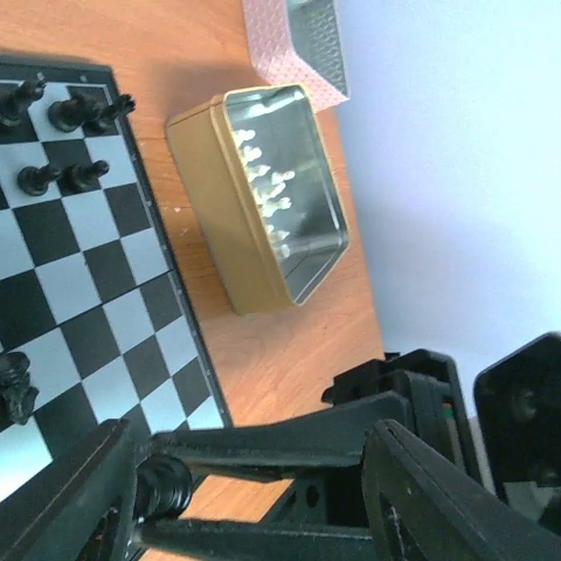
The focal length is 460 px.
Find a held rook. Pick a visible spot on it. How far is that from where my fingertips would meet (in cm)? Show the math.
Where the fingertips would meet: pixel (250, 449), depth ≈ 9.5 cm
Held rook: pixel (160, 485), depth ≈ 11.5 cm
Ahead = object depth − fingertip depth = 11.5 − 9.5 = 2.0 cm
Right of the fingertips ≈ -2.2 cm
Down from the fingertips ≈ 1.7 cm
Total distance = √(ahead² + right² + down²) = √(2.0² + (-2.2)² + 1.7²) = 3.4 cm
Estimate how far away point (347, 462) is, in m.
0.130
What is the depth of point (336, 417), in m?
0.134
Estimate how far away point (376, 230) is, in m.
0.777
